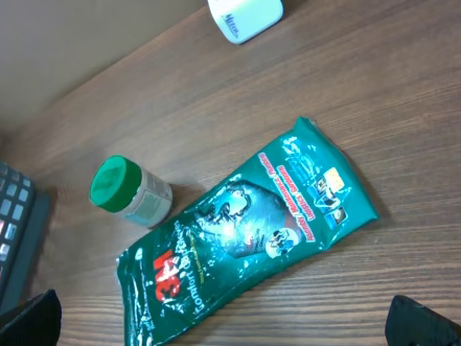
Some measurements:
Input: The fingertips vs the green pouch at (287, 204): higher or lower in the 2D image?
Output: In the 2D image, the fingertips appear lower than the green pouch at (287, 204).
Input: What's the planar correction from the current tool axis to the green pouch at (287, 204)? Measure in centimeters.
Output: Go 6.0 cm to the right and 7.7 cm down.
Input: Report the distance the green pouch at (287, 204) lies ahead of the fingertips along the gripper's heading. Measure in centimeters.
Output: Still 21.4 cm.
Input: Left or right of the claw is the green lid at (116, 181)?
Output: Confirmed: left.
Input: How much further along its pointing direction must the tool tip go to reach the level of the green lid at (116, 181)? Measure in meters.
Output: 0.276 m.
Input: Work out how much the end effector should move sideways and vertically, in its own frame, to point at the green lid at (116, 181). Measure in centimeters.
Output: The sideways and vertical offset from the gripper's axis to the green lid at (116, 181) is 12.2 cm to the left and 8.1 cm down.
